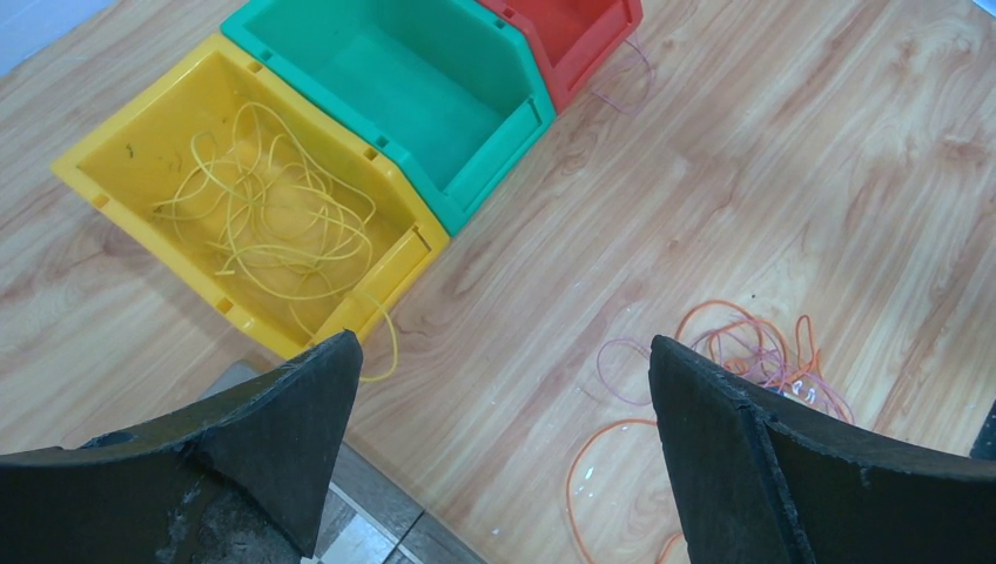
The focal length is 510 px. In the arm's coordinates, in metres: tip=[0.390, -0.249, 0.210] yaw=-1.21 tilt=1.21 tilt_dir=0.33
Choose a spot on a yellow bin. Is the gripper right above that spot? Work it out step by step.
Yellow bin: at (126, 167)
Where the gripper would land: (482, 404)
Offset right in the image ≈ -0.211 m
Offset up in the image ≈ 0.126 m
Image right, in the arm's axes = (cos(yaw), sin(yaw)) = (cos(-1.21), sin(-1.21)) = (0.353, -0.936)
Image up, in the arm's axes = (-sin(yaw), cos(yaw)) = (0.936, 0.353)
Move = offset right × image right + offset up × image up = -0.211 × (0.353, -0.936) + 0.126 × (0.936, 0.353) = (0.043, 0.242) m
Goal = tip + move = (0.390, -0.249) + (0.043, 0.242) = (0.433, -0.007) m
Length of the move = √(0.043² + 0.242²) = 0.246 m
Lined up (within 0.02 m)? 0.246 ≥ 0.02, so no
